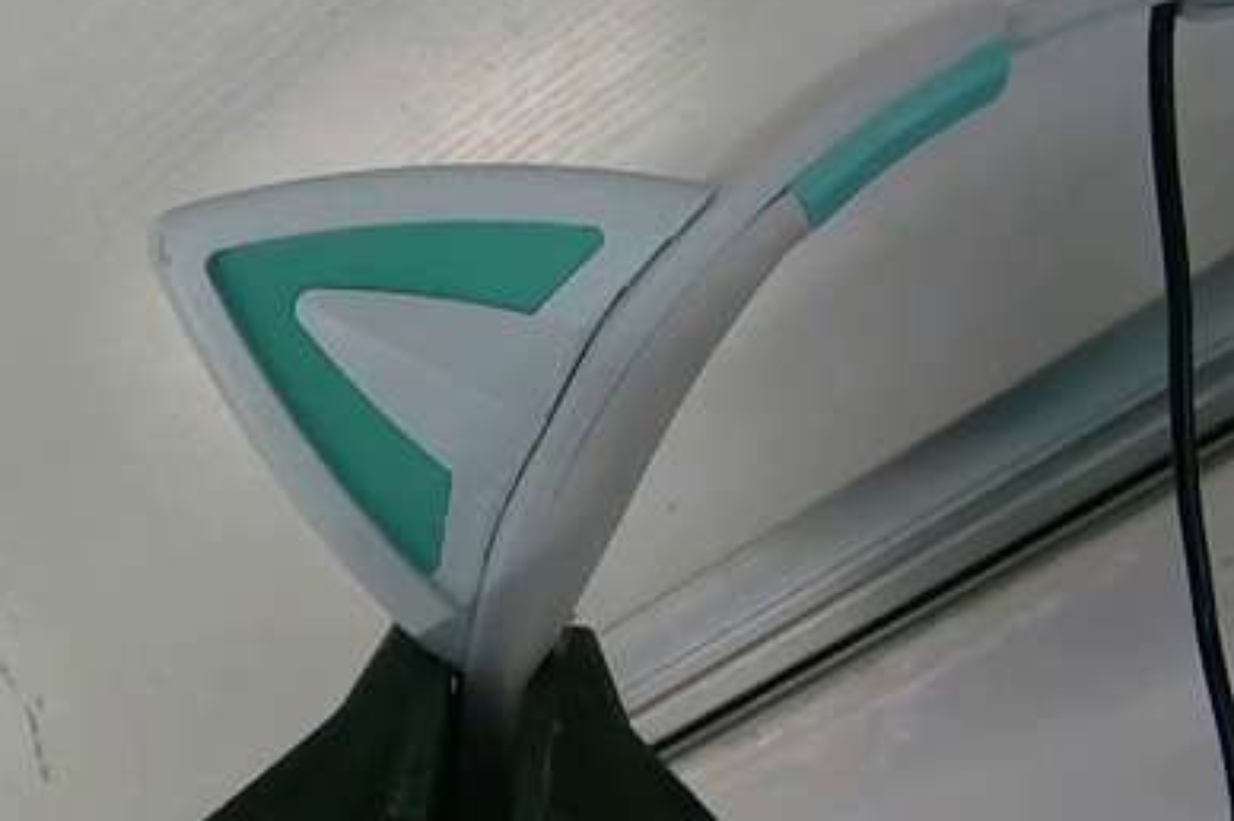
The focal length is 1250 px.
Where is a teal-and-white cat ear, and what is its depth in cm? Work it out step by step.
Position in the image: (395, 322)
Edge pixels: (182, 210), (552, 409)
Size in pixels = sqrt((552 - 182)**2 + (409 - 210)**2) = 420 px
Physical size ~ 3.9 cm
Depth = focal length * physical size / size in pixels = 1250 * 3.9 / 420 = 11.6 cm
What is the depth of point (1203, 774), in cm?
32.6
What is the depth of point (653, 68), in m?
0.299
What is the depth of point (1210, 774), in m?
0.326
